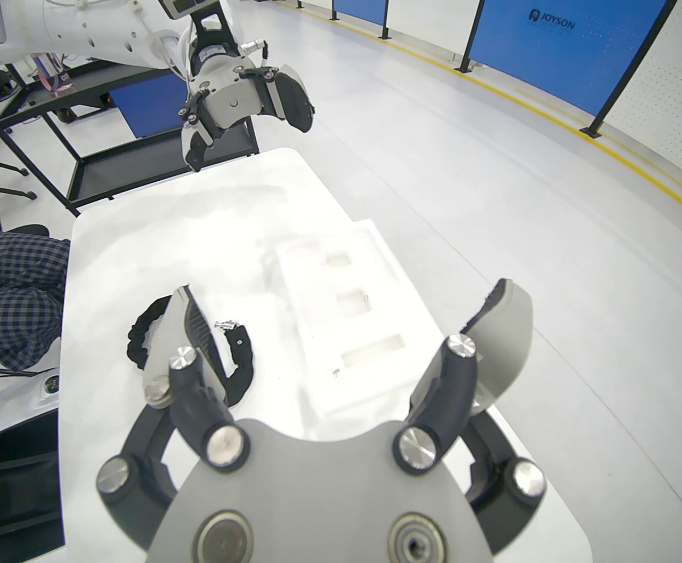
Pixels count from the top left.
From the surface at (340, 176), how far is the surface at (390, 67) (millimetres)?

Looks like 1970 millimetres.

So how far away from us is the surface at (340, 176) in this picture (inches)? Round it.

62 inches or so.

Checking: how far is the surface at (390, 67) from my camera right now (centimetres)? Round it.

The camera is 261 centimetres from the surface at (390, 67).

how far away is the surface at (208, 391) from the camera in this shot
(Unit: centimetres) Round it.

It's 8 centimetres away.

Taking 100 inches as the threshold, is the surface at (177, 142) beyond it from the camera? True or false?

false

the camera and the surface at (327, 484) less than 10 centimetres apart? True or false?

true

